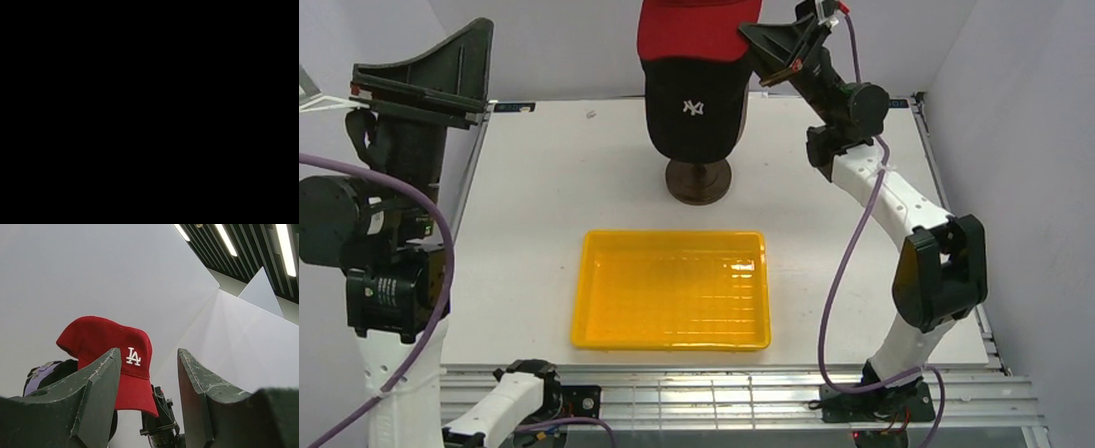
Estimate how far the lavender hat @ (38, 374) sits to the left or right of the gripper tips.
Left: 24.5 cm
how far forward must the claw go to be level with the lavender hat @ (38, 374)
13.8 cm
